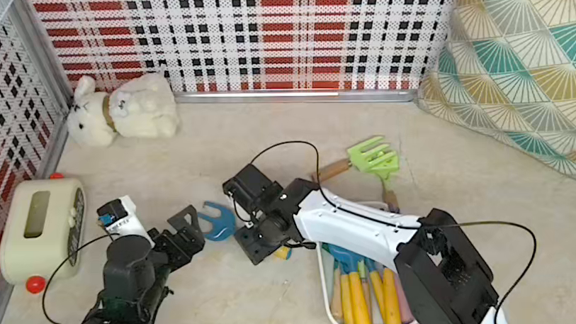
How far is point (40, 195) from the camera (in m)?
0.938
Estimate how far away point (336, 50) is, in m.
1.217
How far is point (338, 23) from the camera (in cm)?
114.4
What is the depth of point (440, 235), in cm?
59.6
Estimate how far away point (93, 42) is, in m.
1.177
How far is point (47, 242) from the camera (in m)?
0.894
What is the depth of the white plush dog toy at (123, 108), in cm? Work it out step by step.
Endpoints: (122, 79), (124, 137)
Real size: about 12.6 cm
Size in the image = sqrt((124 - 122)^2 + (137 - 79)^2) = 58 px
Focal length: about 520 px
Distance from the camera = focal length * real size / size in the image = 520 * 12.6 / 58 = 113.0 cm
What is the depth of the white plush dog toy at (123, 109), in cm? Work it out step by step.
Endpoints: (67, 111), (179, 107)
Real size: about 23.3 cm
Size in the image = sqrt((179 - 67)^2 + (111 - 107)^2) = 112 px
Distance from the camera = focal length * real size / size in the image = 520 * 23.3 / 112 = 108.2 cm
